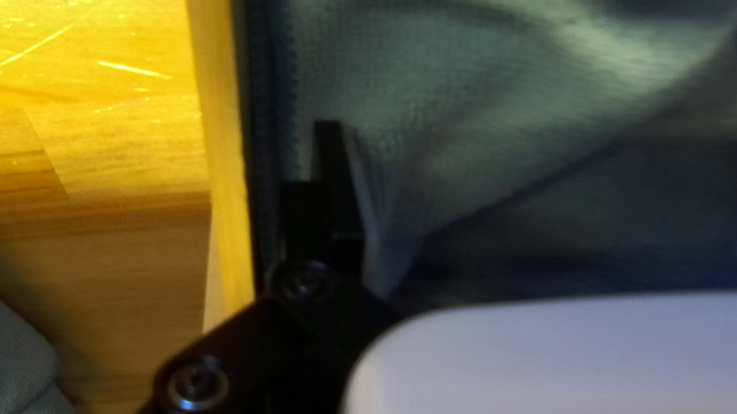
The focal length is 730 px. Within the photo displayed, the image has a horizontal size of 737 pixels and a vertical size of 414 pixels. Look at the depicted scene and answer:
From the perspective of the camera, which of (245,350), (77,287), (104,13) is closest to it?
(245,350)

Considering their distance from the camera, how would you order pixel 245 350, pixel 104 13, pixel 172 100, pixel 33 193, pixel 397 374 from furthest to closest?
pixel 33 193
pixel 172 100
pixel 104 13
pixel 245 350
pixel 397 374

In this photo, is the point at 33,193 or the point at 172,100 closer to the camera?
the point at 172,100

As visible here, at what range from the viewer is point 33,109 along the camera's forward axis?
8.05 inches

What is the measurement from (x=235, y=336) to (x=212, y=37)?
0.137 ft

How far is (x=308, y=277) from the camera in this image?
0.10 m

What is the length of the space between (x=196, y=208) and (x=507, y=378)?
0.19m

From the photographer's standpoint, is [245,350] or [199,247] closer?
[245,350]

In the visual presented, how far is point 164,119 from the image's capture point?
8.37 inches

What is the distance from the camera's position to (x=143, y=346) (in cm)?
32.3

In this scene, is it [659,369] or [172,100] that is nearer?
[659,369]

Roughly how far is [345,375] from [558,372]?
0.089 ft

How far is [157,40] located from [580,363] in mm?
151

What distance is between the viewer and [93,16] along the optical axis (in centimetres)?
18.1

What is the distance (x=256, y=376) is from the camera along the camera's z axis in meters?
0.10

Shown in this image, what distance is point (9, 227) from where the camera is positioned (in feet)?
0.81

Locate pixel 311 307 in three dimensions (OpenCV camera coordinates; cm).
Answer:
(-0.8, 1.4, 9.8)

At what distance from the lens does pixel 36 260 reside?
0.26m

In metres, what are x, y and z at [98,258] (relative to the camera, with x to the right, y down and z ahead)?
(-0.104, 0.020, 0.266)

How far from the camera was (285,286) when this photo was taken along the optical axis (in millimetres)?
102

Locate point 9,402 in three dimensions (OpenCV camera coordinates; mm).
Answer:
(-144, 79, 275)

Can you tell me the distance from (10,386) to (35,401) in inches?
1.81

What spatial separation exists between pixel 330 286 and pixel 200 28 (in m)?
0.04
